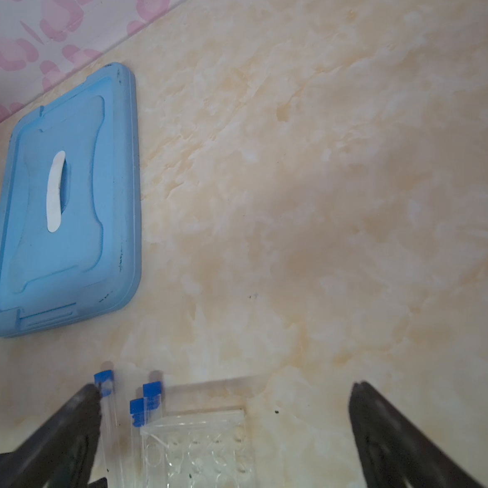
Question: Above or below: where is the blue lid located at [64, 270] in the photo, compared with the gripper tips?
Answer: Above

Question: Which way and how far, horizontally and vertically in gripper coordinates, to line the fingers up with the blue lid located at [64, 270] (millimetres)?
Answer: 184 millimetres left / 91 millimetres down

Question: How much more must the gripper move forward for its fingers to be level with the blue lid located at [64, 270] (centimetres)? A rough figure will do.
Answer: Approx. 22 centimetres

